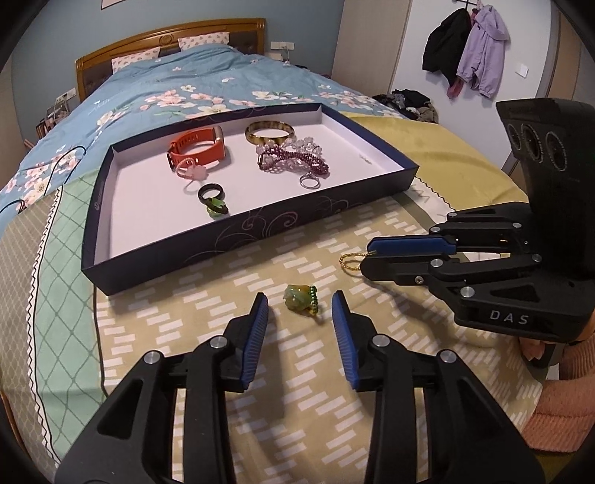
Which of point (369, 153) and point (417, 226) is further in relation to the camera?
point (369, 153)

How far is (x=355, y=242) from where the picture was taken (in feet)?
0.563

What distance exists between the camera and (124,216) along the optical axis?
15.7 centimetres

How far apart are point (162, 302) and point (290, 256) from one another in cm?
9.1

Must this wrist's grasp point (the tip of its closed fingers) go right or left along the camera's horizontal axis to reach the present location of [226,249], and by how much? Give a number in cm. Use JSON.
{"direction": "left", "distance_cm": 4.9}

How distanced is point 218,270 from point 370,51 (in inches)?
95.23

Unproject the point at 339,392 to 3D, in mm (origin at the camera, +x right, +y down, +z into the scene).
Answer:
(21, 81, 101)

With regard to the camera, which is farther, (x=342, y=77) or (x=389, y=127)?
(x=342, y=77)

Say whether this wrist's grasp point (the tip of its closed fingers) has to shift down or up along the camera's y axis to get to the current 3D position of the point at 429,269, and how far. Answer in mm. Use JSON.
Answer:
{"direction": "up", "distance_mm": 19}

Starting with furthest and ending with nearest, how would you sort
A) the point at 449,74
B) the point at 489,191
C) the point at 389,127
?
the point at 449,74
the point at 389,127
the point at 489,191

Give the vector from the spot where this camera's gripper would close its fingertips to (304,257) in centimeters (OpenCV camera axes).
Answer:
(0.3, -2.2, 2.6)

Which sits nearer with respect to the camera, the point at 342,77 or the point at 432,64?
the point at 432,64

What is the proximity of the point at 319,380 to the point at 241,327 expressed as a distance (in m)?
0.054

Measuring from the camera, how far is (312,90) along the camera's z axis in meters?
0.820

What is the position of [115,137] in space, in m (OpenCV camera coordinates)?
(-0.409, -0.225, 0.344)

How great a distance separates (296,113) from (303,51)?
7.831 ft

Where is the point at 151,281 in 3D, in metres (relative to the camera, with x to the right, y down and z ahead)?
(-0.099, 0.028, 0.128)

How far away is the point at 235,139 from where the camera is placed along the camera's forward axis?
25.3cm

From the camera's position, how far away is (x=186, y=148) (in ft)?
0.754

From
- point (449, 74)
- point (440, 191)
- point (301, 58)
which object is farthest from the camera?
point (301, 58)

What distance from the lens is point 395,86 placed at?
1554 mm

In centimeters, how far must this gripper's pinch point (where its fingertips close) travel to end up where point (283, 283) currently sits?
1.7

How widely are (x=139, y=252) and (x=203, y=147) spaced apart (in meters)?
0.174

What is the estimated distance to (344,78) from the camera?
2032mm

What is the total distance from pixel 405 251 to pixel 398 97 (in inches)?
69.07

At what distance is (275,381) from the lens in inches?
4.03

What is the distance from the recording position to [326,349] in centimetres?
11.7
